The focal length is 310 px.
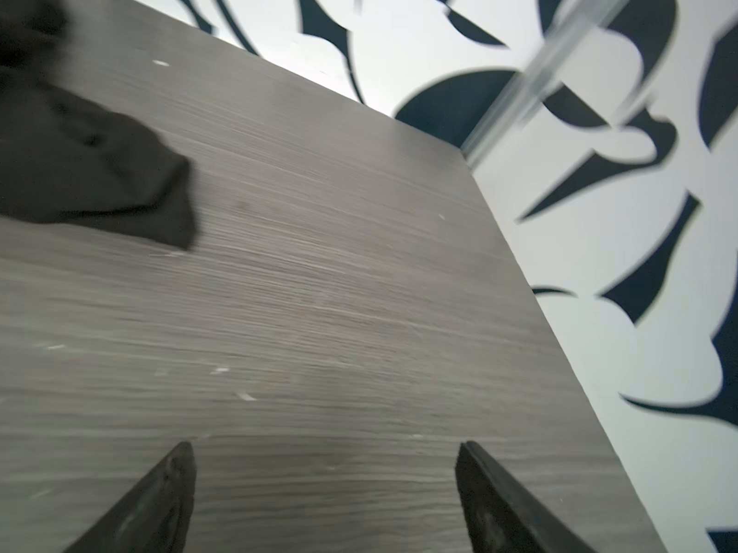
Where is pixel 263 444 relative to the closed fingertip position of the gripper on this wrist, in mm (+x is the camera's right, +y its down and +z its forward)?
(-36, 21, 44)

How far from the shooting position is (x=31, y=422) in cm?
9.9

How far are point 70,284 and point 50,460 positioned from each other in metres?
0.07

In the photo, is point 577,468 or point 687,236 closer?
point 577,468

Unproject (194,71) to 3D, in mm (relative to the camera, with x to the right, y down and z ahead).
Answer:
(-175, -192, 290)

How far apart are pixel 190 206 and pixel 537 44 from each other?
51.9 cm

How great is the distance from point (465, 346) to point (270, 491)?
17.0cm

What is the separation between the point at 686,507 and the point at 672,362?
10.7cm

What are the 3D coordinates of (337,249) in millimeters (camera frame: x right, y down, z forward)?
(-26, -20, 241)

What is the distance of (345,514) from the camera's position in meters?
0.14

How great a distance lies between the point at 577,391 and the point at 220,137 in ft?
1.19

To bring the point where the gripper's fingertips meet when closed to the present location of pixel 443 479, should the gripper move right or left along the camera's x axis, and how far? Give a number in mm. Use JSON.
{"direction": "right", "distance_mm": 52}

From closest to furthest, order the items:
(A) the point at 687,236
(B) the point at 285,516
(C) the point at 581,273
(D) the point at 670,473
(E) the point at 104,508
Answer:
(E) the point at 104,508 < (B) the point at 285,516 < (D) the point at 670,473 < (A) the point at 687,236 < (C) the point at 581,273

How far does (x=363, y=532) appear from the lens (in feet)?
0.45

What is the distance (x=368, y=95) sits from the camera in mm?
470

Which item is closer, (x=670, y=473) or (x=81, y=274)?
(x=81, y=274)

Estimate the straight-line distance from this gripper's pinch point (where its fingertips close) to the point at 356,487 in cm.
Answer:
7.0

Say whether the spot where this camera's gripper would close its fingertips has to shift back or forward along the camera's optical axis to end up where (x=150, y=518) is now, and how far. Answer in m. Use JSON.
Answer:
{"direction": "back", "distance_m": 0.031}

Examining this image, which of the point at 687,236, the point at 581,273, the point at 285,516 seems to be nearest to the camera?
the point at 285,516

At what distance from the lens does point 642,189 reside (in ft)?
1.18

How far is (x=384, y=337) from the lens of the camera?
21.2cm

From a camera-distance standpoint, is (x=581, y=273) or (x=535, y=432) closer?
(x=535, y=432)

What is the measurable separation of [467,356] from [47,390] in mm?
241

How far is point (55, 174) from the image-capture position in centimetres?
14.1

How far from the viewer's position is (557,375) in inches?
11.15

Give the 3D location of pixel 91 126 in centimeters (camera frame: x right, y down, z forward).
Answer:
(-16.2, -8.2, 16.1)

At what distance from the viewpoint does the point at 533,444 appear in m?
0.22
